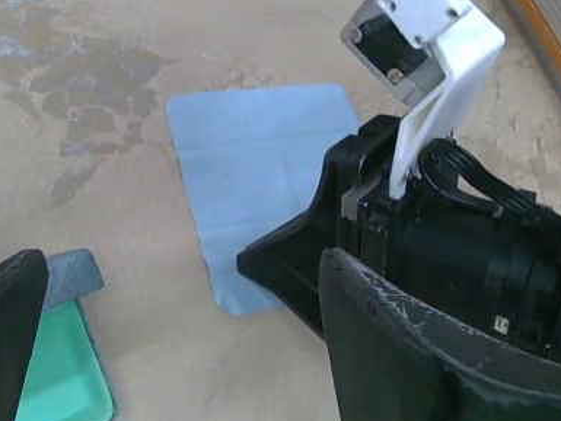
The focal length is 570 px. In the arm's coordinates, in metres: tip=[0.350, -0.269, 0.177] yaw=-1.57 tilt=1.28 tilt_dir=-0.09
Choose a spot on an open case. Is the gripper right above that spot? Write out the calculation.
Open case: at (72, 383)
Spot straight below the gripper: (97, 338)
Error right in the picture ≈ -0.009 m
Error up in the picture ≈ -0.019 m
Picture right, in the arm's axes = (cos(yaw), sin(yaw)) = (cos(-1.57), sin(-1.57)) = (0.001, -1.000)
Picture up, in the arm's axes = (-sin(yaw), cos(yaw)) = (1.000, 0.001)
Move = error right · picture right + error up · picture up = -0.009 · (0.001, -1.000) + (-0.019) · (1.000, 0.001) = (-0.019, 0.009) m
Goal = tip + move = (0.350, -0.269) + (-0.019, 0.009) = (0.331, -0.260) m
Distance to move = √((-0.019)² + 0.009²) = 0.021 m
Lined up (within 0.02 m)? 0.021 ≥ 0.02, so no
